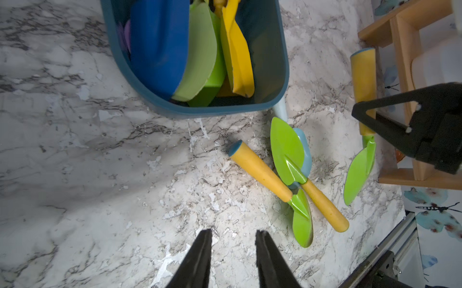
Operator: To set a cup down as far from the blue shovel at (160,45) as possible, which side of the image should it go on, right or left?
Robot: right
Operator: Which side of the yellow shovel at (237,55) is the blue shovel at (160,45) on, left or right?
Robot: left
